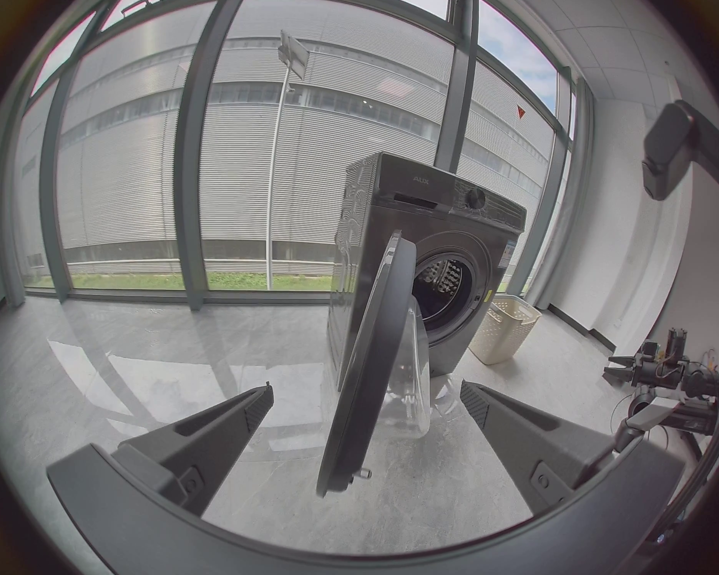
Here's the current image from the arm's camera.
**which is nearer, the spot at (278, 134) or the spot at (349, 332)
Answer in JSON.**
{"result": "spot at (349, 332)"}

**What is the depth value of the spot at (482, 159) in cm? Answer in JSON.**
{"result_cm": 115.0}

**Distance of the spot at (482, 178) from the lens in cm? Answer in JSON.**
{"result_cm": 122.4}

**Taking depth into account, what's the distance between the spot at (545, 258) and the spot at (370, 143) in cm? Answer in JSON.**
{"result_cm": 218.0}

**How far is the spot at (370, 143) from me, looking through this camera in cm? Answer in JSON.**
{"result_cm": 99.8}

**What is the depth value of the spot at (545, 258) in cm? Answer in JSON.**
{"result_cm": 169.8}

